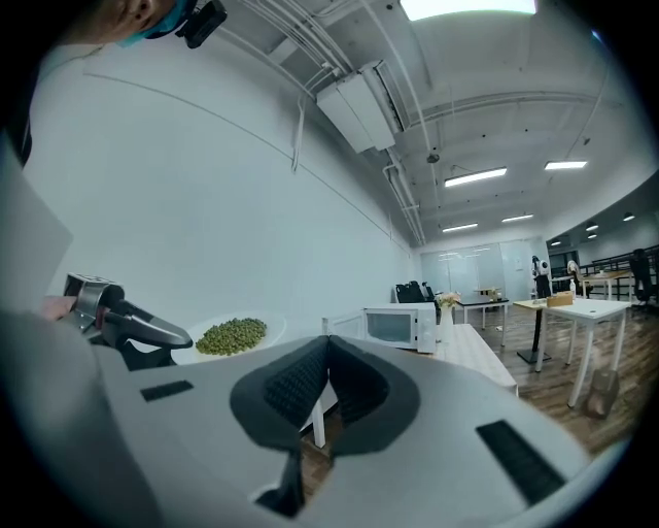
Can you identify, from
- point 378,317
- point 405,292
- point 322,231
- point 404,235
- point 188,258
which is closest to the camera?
point 188,258

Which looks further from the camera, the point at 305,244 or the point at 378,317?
the point at 305,244

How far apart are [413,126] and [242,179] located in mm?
2502

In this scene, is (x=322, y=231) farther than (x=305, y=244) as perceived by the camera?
Yes

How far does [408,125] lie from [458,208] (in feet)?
14.699

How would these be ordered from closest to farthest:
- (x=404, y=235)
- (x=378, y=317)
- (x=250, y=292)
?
(x=250, y=292), (x=378, y=317), (x=404, y=235)

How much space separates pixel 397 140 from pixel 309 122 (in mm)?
1841

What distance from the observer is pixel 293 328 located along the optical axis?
3.007ft

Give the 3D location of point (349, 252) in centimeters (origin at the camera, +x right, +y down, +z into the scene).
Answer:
(21.7, -9.6, 160.1)

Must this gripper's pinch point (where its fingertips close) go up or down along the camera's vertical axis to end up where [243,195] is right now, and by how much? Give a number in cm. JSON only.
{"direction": "up", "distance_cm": 41.7}

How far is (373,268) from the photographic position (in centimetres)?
206.5

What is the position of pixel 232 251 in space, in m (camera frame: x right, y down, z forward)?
(-0.472, -0.050, 0.688)

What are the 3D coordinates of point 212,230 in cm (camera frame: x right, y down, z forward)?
(-53.9, -14.4, 61.7)

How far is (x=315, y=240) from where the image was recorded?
1.194m

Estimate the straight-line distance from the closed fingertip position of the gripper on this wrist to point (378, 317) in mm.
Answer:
924

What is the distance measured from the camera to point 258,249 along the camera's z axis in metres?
0.806

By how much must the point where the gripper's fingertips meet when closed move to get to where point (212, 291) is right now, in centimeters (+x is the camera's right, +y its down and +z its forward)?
(-50.9, 8.0, 48.5)

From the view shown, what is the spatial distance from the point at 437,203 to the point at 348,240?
13.963ft

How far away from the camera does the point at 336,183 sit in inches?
62.60

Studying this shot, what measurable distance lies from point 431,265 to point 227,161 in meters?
6.696

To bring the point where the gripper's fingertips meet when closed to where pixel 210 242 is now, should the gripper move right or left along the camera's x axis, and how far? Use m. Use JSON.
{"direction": "left", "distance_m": 0.531}

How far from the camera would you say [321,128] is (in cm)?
157.7

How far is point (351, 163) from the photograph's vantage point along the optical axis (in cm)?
204.5

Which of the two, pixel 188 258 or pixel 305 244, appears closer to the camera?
pixel 188 258

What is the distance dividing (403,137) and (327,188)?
213.1 cm

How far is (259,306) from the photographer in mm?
764

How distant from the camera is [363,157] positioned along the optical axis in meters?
2.316
